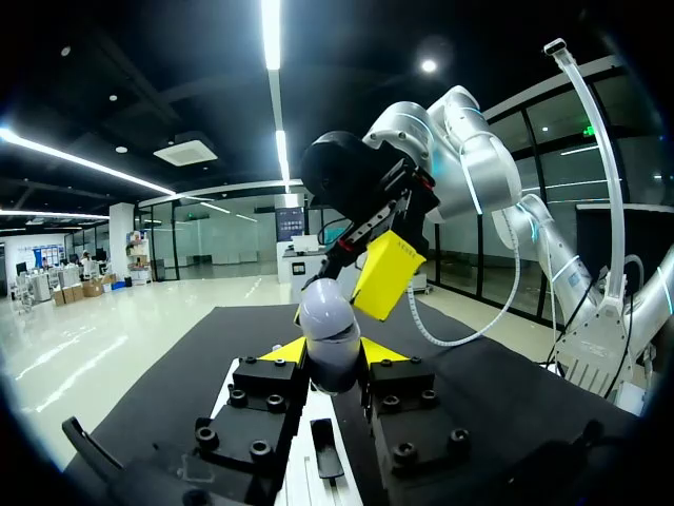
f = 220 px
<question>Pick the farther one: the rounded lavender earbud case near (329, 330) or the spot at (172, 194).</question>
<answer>the spot at (172, 194)</answer>
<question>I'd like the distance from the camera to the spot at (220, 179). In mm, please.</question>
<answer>roughly 4353 millimetres</answer>
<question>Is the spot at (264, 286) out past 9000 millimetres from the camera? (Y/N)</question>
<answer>N</answer>
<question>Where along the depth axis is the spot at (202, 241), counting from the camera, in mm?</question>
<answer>roughly 4485 millimetres</answer>
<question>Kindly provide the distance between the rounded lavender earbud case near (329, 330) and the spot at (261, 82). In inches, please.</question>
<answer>roughly 110.6 inches</answer>
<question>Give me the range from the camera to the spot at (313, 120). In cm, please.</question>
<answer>roughly 277.7 centimetres</answer>
